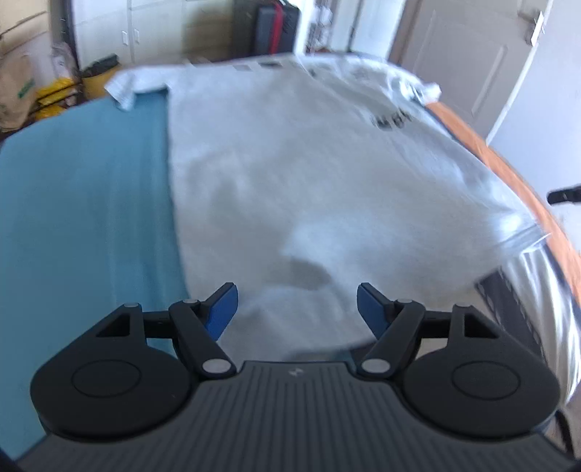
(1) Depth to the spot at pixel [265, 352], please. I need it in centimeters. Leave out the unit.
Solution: 17.4
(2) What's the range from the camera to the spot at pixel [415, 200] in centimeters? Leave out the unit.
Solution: 28.0
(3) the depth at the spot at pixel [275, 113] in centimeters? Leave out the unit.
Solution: 35.5
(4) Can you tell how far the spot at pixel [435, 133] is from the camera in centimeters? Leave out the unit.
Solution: 36.3
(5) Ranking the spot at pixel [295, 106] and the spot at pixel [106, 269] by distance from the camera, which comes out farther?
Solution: spot at pixel [295, 106]
